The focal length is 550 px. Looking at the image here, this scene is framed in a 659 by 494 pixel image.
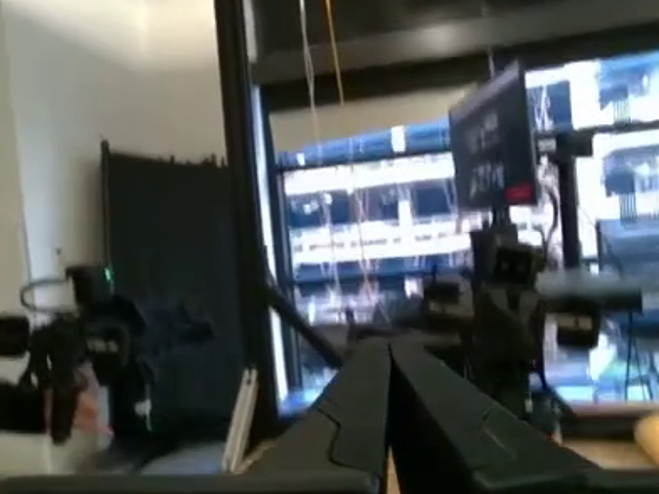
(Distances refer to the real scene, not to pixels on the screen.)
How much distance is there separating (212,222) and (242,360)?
2.626 metres

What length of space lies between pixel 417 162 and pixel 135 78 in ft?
6.286

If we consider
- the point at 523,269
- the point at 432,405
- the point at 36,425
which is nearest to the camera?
the point at 432,405

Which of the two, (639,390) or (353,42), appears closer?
(639,390)

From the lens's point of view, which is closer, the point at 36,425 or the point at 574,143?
the point at 36,425

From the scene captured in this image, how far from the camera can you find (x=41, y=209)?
284.3 centimetres

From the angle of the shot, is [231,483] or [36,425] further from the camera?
[36,425]

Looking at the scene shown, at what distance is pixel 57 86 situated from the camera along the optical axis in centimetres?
301.5

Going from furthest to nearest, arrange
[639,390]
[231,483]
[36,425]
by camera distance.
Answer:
[639,390]
[36,425]
[231,483]

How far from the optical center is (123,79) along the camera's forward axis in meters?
3.483

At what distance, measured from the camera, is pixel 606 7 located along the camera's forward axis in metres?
3.273

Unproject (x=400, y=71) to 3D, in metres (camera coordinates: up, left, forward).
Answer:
(1.148, -0.469, 3.611)

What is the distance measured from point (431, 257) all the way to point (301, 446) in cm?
360.6

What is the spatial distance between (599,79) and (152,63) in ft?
9.440

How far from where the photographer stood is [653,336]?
10.485 feet

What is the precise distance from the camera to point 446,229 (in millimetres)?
3575

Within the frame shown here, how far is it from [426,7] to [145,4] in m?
1.832

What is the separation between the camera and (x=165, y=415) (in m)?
0.914

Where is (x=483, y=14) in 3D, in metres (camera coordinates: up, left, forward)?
(1.447, -0.958, 3.426)

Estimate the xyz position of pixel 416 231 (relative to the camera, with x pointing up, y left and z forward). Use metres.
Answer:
(0.103, -0.574, 3.622)

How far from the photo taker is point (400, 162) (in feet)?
11.929

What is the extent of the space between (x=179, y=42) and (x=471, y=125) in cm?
269.6

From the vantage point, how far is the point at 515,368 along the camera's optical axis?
0.710m
